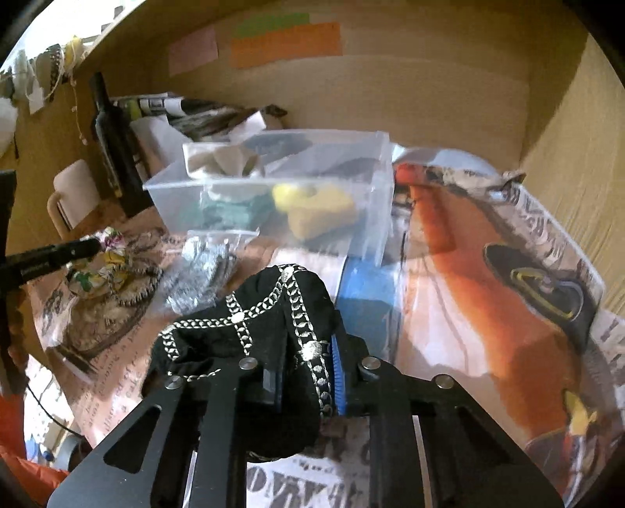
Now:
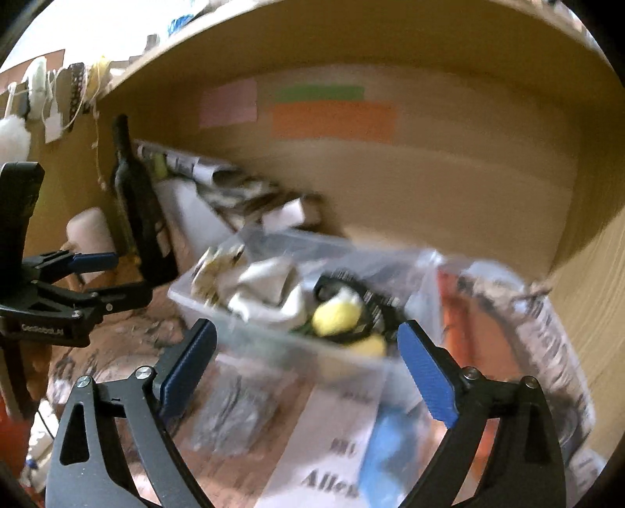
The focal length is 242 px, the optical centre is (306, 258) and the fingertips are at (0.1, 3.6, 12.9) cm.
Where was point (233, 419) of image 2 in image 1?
[193, 272]
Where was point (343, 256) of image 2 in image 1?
[306, 149]
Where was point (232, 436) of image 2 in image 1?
[189, 287]
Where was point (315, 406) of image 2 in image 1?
[279, 259]
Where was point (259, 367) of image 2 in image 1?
[225, 233]
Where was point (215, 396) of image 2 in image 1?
[180, 260]
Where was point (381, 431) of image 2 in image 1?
[351, 280]
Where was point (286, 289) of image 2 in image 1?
[249, 169]
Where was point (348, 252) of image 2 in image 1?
[309, 144]
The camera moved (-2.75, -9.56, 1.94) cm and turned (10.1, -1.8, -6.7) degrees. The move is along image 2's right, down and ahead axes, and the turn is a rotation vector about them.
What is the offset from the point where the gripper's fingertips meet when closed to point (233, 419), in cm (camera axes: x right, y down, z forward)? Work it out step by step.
Match in image 1: (193, 272)
Lens distortion: too large to triangulate
Estimated depth ≈ 15.3 cm
Right of the camera ≈ -5.7 cm
Down from the camera ≈ 12.7 cm
Offset = (right, down, depth) - fingertips = (-5.7, 12.7, 15.3) - (0.1, 3.6, 12.9) = (-5.8, 9.1, 2.4) cm
Between the fingers? no
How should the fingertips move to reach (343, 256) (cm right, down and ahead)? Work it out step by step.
Match in image 1: (306, 149)
Lens distortion: too large to triangulate
Estimated depth ≈ 31.0 cm
Right of the camera = (x - centre x) · depth / focal length = (343 - 306) · 31.0 / 242 = 4.7 cm
Down from the camera = (y - centre y) · depth / focal length = (256 - 258) · 31.0 / 242 = -0.3 cm
Offset = (right, down, depth) - fingertips = (4.7, -0.3, 31.0) - (0.1, 3.6, 12.9) = (4.6, -3.9, 18.1) cm
Between the fingers? no
